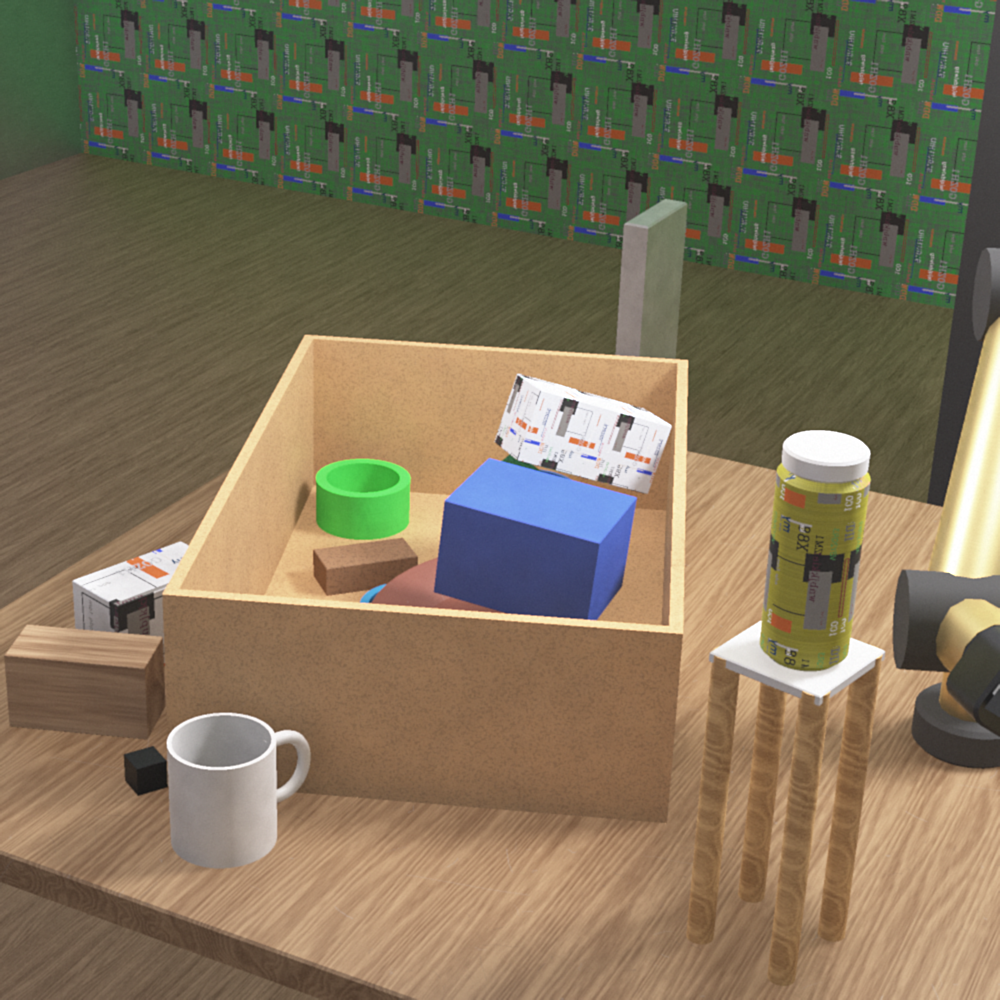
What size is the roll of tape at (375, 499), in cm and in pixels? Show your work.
Real span: about 9.5 cm
Edge pixels: (316, 499), (409, 499)
Span in pixels = 409 - 316 = 93 px
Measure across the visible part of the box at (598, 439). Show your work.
Real span: about 15.3 cm
Edge pixels: (504, 413), (660, 457)
Span in pixels = sqrt((660 - 504)^2 + (457 - 413)^2) = 162 px
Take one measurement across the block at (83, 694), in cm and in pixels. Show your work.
Real span: about 8.5 cm
Edge pixels: (80, 732), (89, 630)
Span in pixels = sqrt((89 - 80)^2 + (732 - 630)^2) = 102 px
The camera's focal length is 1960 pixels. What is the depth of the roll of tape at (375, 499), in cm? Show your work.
Distance = focal length * real span / span in pixels = 1960 * 9.5 / 93 = 200.2 cm
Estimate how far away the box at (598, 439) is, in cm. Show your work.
Distance = focal length * real span / span in pixels = 1960 * 15.3 / 162 = 185.1 cm
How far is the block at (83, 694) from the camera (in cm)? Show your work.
Distance = focal length * real span / span in pixels = 1960 * 8.5 / 102 = 163.3 cm
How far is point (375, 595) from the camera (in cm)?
178.2
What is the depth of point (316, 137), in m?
5.561
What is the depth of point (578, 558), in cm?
158.9
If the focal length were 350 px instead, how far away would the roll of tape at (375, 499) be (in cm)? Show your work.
Distance = focal length * real span / span in pixels = 350 * 9.5 / 93 = 35.8 cm
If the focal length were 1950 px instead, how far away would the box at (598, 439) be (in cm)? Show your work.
Distance = focal length * real span / span in pixels = 1950 * 15.3 / 162 = 184.2 cm
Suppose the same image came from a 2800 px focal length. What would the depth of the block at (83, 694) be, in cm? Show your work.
Distance = focal length * real span / span in pixels = 2800 * 8.5 / 102 = 233.3 cm
